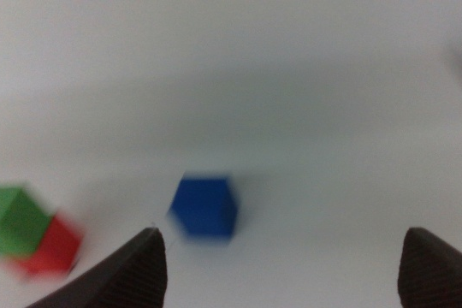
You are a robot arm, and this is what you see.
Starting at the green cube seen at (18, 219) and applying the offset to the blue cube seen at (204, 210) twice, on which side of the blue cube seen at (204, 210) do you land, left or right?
right
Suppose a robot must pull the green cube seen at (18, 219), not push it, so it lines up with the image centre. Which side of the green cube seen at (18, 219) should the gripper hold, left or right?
right
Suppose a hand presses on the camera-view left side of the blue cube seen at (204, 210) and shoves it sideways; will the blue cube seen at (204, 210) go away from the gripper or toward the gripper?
toward the gripper
